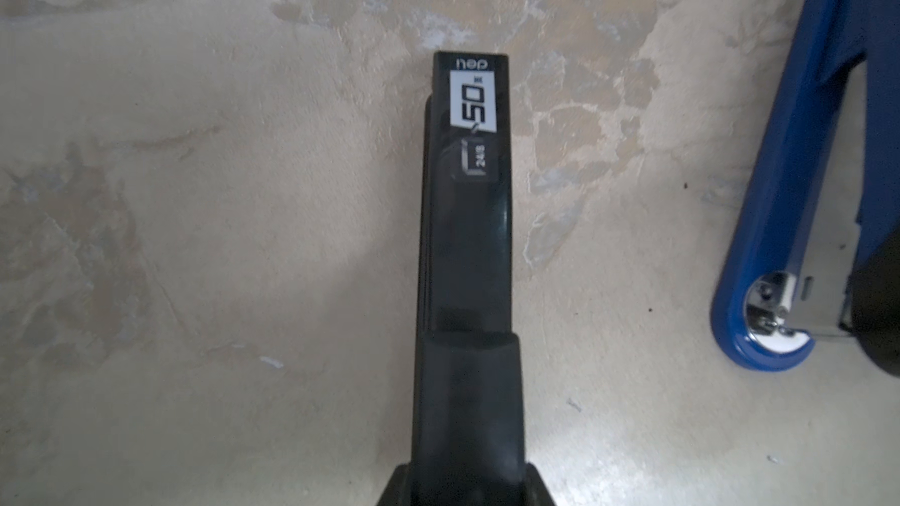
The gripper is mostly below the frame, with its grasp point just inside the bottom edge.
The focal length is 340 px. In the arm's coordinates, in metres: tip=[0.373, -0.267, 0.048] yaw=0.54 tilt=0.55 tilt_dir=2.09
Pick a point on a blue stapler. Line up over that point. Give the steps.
Blue stapler: at (773, 209)
Going straight down, the gripper lands at: (458, 441)
Error right in the picture ≈ 0.119 m
Error up in the picture ≈ 0.082 m
Picture right, in the arm's axes = (cos(yaw), sin(yaw)) = (cos(0.54), sin(0.54)) = (0.858, 0.514)
Picture up, in the arm's axes = (-sin(yaw), cos(yaw)) = (-0.514, 0.858)
Move = error right × picture right + error up × picture up = 0.119 × (0.858, 0.514) + 0.082 × (-0.514, 0.858) = (0.060, 0.132) m
New position = tip + move = (0.373, -0.267) + (0.060, 0.132) = (0.433, -0.135) m
Length of the move = √(0.060² + 0.132²) = 0.145 m
Already lined up (within 0.02 m)? 0.145 ≥ 0.02, so no
